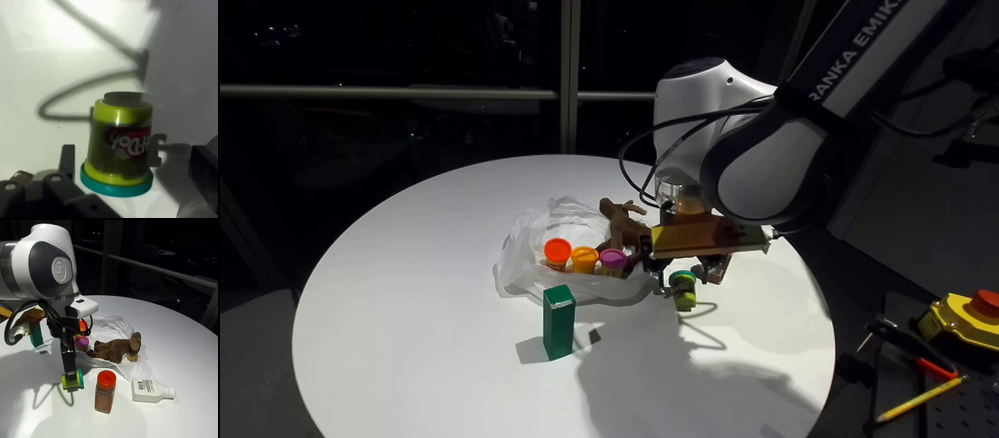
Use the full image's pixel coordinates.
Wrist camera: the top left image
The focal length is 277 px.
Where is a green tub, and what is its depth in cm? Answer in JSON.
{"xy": [121, 146], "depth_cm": 16.7}
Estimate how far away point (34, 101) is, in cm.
21.6
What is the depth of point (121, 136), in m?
0.166
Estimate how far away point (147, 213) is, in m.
0.235
